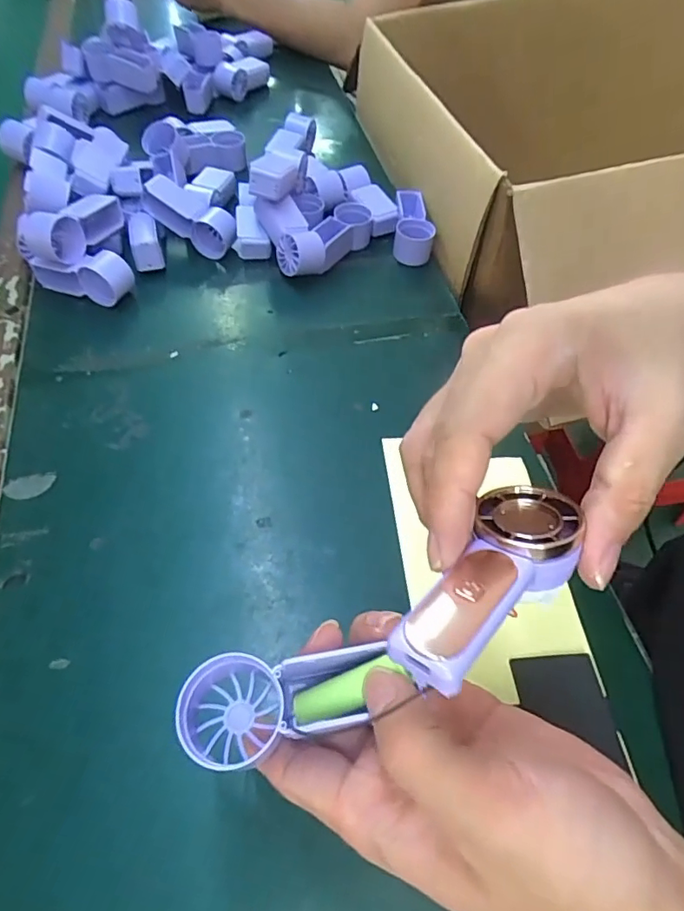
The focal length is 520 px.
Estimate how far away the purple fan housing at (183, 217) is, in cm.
52.0
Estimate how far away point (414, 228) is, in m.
0.533
